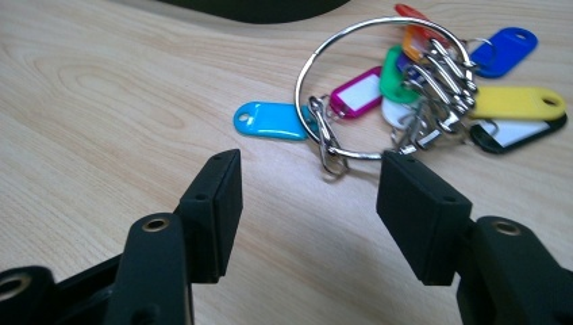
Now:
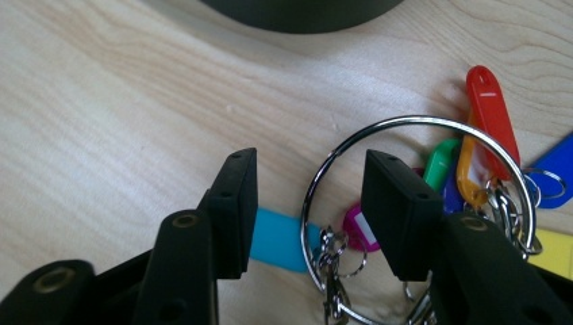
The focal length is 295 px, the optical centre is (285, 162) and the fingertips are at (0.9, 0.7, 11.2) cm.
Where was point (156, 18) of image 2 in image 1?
[202, 29]
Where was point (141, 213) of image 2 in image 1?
[180, 121]
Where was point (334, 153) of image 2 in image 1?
[315, 53]
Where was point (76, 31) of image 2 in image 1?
[156, 42]
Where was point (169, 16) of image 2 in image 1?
[209, 27]
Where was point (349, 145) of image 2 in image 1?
[326, 46]
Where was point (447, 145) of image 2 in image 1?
[396, 47]
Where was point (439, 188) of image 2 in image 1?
[396, 65]
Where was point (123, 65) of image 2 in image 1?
[181, 51]
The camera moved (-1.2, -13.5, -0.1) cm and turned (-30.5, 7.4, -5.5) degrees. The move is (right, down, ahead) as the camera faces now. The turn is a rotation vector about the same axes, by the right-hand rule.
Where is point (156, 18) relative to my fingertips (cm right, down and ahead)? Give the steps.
Same point in image 1: (202, 29)
Lens distortion: small
Without the rotation = (202, 29) rotated by (30.5, -7.4, 5.5) degrees = (125, -297)
Shift in y = -297 − 18 = -315 px
Pixels from centre = -297 − 162 = -459 px
Depth = (focal length × move down − pixels from centre × move ahead) ÷ shift = (295 × (-13.5) − (-459) × (-0.1)) ÷ (-315) = (-3982.5 − 45.9) ÷ (-315) = -4028.4 ÷ (-315) = 12.8 cm
Right of the camera = (x − centre x) × depth ÷ focal length = (156 − 285) × 12.8 ÷ 295 = -5.6 cm
Down from the camera = (y − centre y) × depth ÷ focal length = (18 − 162) × 12.8 ÷ 295 = -6.2 cm
Offset = (right, down, depth) − fingertips = (-5.6, -6.2, 12.8) − (0.9, 0.7, 11.2) = (-6.5, -6.9, 1.6) cm
If I closed now, would that point be between the fingertips? no
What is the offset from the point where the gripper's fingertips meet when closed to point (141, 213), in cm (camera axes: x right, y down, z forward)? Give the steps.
Same point in image 1: (180, 121)
Lens distortion: small
Without the rotation = (180, 121) rotated by (30.5, -7.4, 5.5) degrees = (111, -100)
Shift in y = -100 − 213 = -313 px
Pixels from centre = -100 − 162 = -262 px
Depth = (focal length × move down − pixels from centre × move ahead) ÷ shift = (295 × (-13.5) − (-262) × (-0.1)) ÷ (-313) = (-3982.5 − 26.2) ÷ (-313) = -4008.7 ÷ (-313) = 12.8 cm
Right of the camera = (x − centre x) × depth ÷ focal length = (141 − 285) × 12.8 ÷ 295 = -6.2 cm
Down from the camera = (y − centre y) × depth ÷ focal length = (213 − 162) × 12.8 ÷ 295 = 2.2 cm
Offset = (right, down, depth) − fingertips = (-6.2, 2.2, 12.8) − (0.9, 0.7, 11.2) = (-7.1, 1.5, 1.6) cm
If I closed now, would that point be between the fingertips? no
